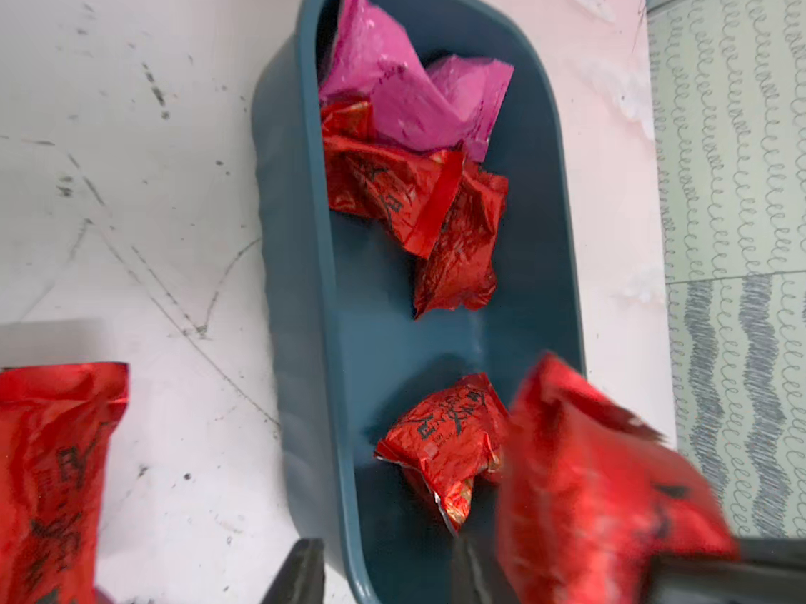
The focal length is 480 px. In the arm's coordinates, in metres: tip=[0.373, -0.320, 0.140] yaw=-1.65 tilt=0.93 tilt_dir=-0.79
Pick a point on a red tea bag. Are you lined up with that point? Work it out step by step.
Red tea bag: pixel (603, 519)
Where the gripper would land if lowered straight down: (183, 481)
Error right in the image ~ 0.028 m
Error up in the image ~ 0.008 m, after correcting for the viewing angle (in raw pixels, the point is below the landing spot)
Image right, in the arm's axes = (cos(yaw), sin(yaw)) = (cos(-1.65), sin(-1.65)) = (-0.079, -0.997)
Image up, in the arm's axes = (-sin(yaw), cos(yaw)) = (0.997, -0.079)
Move = error right * image right + error up * image up = 0.028 * (-0.079, -0.997) + 0.008 * (0.997, -0.079) = (0.006, -0.029) m
Goal = tip + move = (0.373, -0.320) + (0.006, -0.029) = (0.379, -0.349) m
Length of the move = sqrt(0.006**2 + (-0.029)**2) = 0.030 m
Lined up (within 0.02 m)? 0.030 >= 0.02, so no
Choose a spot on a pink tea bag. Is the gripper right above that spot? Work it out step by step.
Pink tea bag: pixel (410, 91)
Where the gripper would land if lowered straight down: (183, 481)
Error right in the image ~ 0.063 m
Error up in the image ~ 0.147 m
Image right, in the arm's axes = (cos(yaw), sin(yaw)) = (cos(-1.65), sin(-1.65)) = (-0.079, -0.997)
Image up, in the arm's axes = (-sin(yaw), cos(yaw)) = (0.997, -0.079)
Move = error right * image right + error up * image up = 0.063 * (-0.079, -0.997) + 0.147 * (0.997, -0.079) = (0.142, -0.074) m
Goal = tip + move = (0.373, -0.320) + (0.142, -0.074) = (0.515, -0.394) m
Length of the move = sqrt(0.142**2 + (-0.074)**2) = 0.160 m
Lined up (within 0.02 m)? 0.160 >= 0.02, so no
